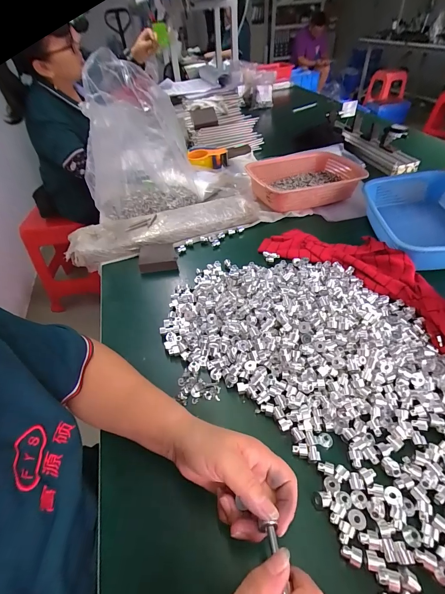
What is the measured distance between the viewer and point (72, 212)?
3.787 ft

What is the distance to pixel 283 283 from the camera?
52.5 centimetres

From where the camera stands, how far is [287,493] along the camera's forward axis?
265 mm

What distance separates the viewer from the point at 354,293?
504 mm

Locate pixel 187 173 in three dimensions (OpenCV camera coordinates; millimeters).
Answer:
(-101, -353, 828)

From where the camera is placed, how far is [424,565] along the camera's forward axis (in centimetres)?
27.3

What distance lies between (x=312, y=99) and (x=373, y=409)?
1.570m

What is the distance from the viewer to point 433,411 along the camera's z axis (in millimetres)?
373

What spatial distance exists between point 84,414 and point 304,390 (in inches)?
11.20

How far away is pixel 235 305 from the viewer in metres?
0.480

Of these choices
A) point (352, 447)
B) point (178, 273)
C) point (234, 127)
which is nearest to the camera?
point (352, 447)

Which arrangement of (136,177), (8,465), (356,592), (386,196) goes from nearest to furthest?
(8,465) → (356,592) → (386,196) → (136,177)

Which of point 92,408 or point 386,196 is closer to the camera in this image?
point 92,408

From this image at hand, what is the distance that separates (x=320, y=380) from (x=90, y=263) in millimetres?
525

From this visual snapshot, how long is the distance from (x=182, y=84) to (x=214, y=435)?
1.396 meters

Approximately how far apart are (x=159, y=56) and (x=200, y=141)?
547 mm

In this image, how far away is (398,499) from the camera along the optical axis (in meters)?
0.304

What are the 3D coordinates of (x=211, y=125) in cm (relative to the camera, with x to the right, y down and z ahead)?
(-3.9, -62.9, 106.2)

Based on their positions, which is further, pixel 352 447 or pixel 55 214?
pixel 55 214

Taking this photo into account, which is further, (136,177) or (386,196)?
(136,177)

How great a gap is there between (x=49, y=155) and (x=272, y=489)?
1137 millimetres

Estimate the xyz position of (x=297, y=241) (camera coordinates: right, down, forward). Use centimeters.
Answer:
(16.7, -12.4, 64.7)

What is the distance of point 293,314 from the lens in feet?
1.501
